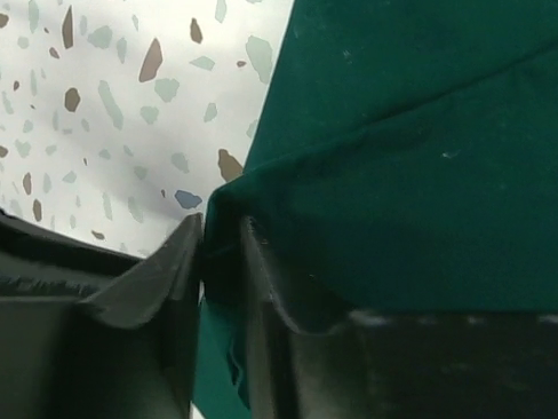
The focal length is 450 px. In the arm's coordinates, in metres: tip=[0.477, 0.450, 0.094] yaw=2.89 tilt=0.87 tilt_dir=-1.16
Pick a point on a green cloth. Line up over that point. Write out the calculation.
Green cloth: at (412, 175)
Where the gripper would land: (271, 202)
Error right in the picture ≈ 0.047 m
Error up in the picture ≈ 0.014 m
Picture right, in the arm's axes = (cos(yaw), sin(yaw)) = (cos(2.89), sin(2.89)) = (-0.969, 0.249)
Picture up, in the arm's axes = (-sin(yaw), cos(yaw)) = (-0.249, -0.969)
Move = error right × picture right + error up × picture up = 0.047 × (-0.969, 0.249) + 0.014 × (-0.249, -0.969) = (-0.049, -0.002) m
Target = tip + move = (0.477, 0.450) + (-0.049, -0.002) = (0.428, 0.448) m
Distance to move = √((-0.049)² + (-0.002)²) = 0.049 m
Already lined up (within 0.02 m)? 0.049 ≥ 0.02, so no
